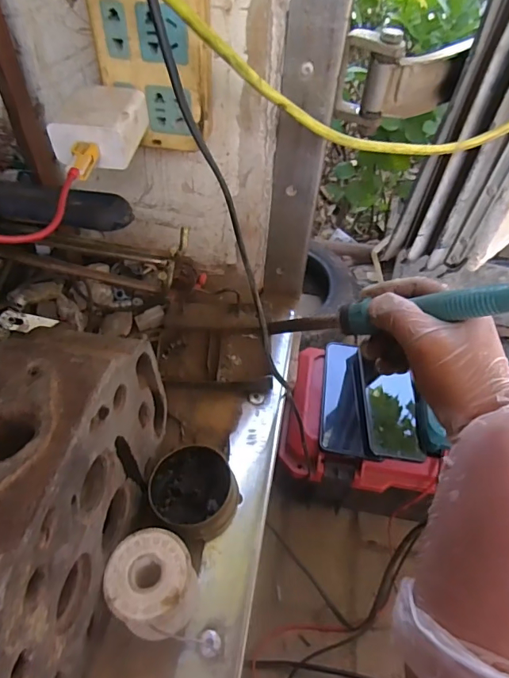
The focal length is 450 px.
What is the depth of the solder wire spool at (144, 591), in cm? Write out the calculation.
Edge pixels: (151, 527), (151, 641)
Physical size ~ 7.6 cm
Size in the image = 641 - 527 = 114 px
Distance = focal length * physical size / size in the image = 450 * 7.6 / 114 = 30.0 cm
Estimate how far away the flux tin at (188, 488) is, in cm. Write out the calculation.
Edge pixels: (196, 445), (196, 541)
Physical size ~ 7.6 cm
Size in the image = 541 - 445 = 96 px
Distance = focal length * physical size / size in the image = 450 * 7.6 / 96 = 35.6 cm
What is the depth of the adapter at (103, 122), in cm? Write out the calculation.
Edge pixels: (46, 127), (148, 127)
Physical size ~ 7.3 cm
Size in the image = 148 - 46 = 102 px
Distance = focal length * physical size / size in the image = 450 * 7.3 / 102 = 32.2 cm
